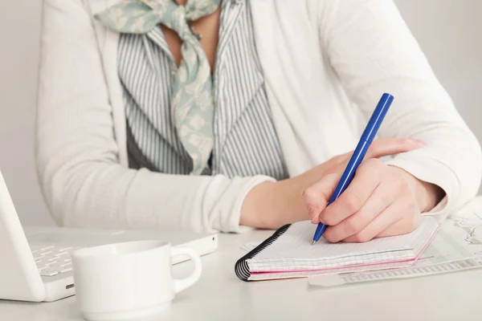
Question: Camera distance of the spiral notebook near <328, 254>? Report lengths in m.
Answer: Depth: 0.781 m.

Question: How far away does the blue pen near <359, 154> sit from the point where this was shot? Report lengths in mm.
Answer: I'd estimate 835 mm.

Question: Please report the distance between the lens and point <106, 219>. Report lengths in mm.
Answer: Point <106, 219> sits about 1182 mm away.

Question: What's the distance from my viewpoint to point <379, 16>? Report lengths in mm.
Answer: Its depth is about 1250 mm.

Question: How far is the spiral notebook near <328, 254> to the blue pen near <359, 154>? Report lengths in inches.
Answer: It's about 4.1 in.

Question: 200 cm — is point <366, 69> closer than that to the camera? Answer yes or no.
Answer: yes

